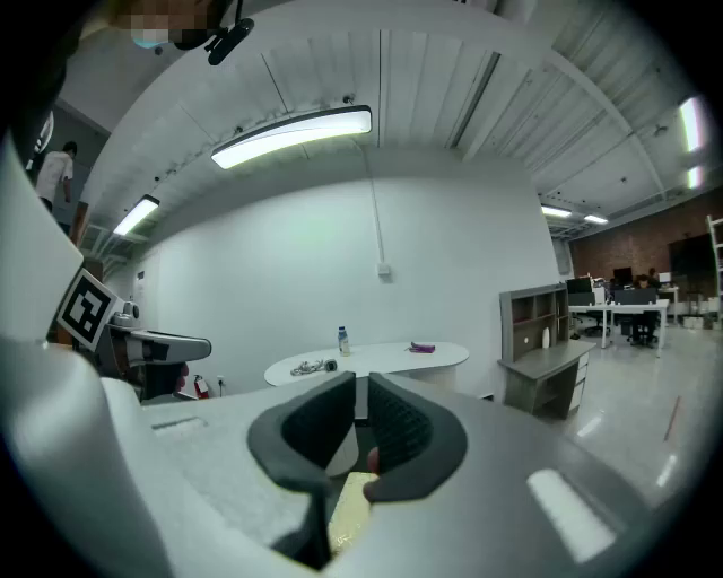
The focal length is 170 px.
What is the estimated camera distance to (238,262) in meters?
1.448

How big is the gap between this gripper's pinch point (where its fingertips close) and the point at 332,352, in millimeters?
1228

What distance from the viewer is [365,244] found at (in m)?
1.409

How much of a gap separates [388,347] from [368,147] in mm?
1928

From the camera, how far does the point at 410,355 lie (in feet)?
3.296

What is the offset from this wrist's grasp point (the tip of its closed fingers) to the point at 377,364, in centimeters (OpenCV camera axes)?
(9.7, 39.1, 81.2)

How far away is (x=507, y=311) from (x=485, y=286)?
0.994 ft

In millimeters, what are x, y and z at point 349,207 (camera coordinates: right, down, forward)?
(-111, -708, 1441)

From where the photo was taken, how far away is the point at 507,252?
135.6cm

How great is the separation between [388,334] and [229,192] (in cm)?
228.8

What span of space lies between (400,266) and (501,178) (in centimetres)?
163.8

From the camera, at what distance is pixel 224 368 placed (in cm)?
136.5

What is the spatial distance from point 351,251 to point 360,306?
0.467 meters

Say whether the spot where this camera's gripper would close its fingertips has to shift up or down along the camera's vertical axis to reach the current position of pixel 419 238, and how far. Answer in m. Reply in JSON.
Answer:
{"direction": "up", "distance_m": 0.462}

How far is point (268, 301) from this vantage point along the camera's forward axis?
140.2 cm

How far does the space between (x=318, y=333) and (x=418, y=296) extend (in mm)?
886

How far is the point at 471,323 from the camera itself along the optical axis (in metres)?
1.323

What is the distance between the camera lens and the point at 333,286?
4.564 ft

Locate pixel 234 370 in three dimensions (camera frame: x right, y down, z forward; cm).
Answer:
(-127.0, 84.3, 136.2)

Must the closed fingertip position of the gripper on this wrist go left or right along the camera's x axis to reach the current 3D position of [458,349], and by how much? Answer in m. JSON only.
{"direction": "right", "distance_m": 0.613}

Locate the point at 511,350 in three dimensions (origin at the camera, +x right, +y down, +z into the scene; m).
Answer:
(1.305, 0.564, 1.160)

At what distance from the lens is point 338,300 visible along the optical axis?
1.380 m
